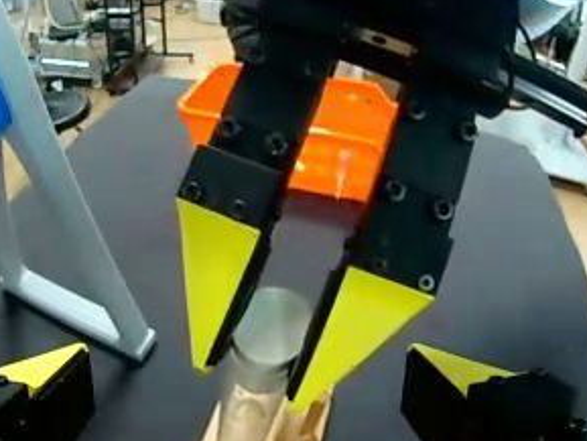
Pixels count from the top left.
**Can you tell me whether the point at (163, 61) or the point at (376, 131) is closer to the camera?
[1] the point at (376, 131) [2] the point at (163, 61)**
[1]

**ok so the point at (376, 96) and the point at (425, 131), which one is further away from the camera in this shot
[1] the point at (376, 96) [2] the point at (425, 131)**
[1]

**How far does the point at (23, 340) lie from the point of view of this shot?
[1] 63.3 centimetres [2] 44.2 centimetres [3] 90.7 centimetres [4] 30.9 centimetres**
[4]

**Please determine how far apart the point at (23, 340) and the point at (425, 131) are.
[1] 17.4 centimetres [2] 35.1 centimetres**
[2]

